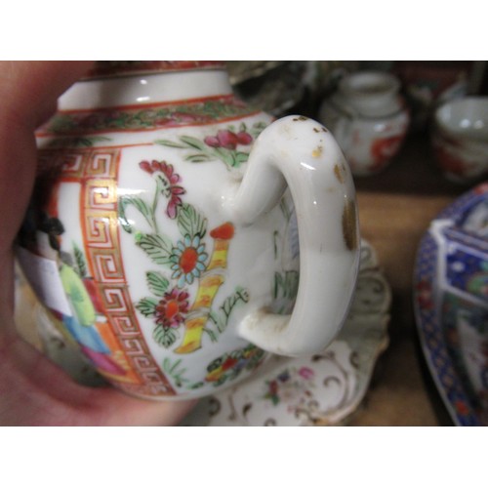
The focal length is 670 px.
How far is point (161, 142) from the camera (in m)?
0.238
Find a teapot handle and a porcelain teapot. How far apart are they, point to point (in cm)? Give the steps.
Teapot handle: at (316, 226), depth ~ 20.5 cm
Porcelain teapot: at (186, 228), depth ~ 23.2 cm
Gap across the image ~ 4.2 cm
Depth gap = 23.2 - 20.5 = 2.7 cm
Total distance = sqrt(gap across the image**2 + depth gap**2) = sqrt(4.2**2 + 2.7**2) = 5.0 cm
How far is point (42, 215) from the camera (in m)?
0.246
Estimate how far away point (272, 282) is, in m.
0.253
